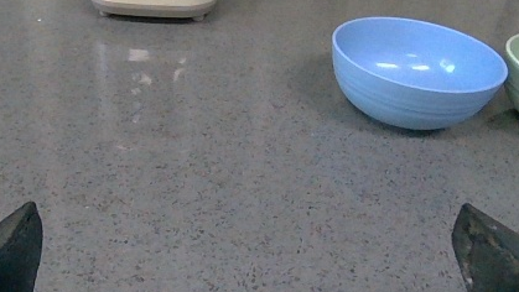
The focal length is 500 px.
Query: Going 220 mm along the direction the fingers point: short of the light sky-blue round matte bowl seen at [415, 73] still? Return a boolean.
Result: true
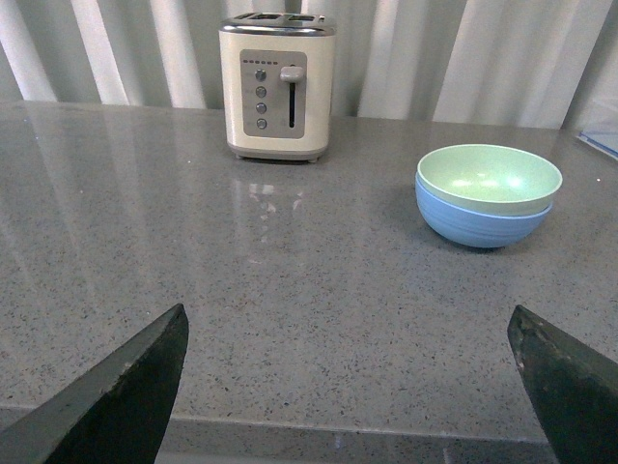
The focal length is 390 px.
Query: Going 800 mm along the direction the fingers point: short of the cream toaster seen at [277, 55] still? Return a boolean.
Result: false
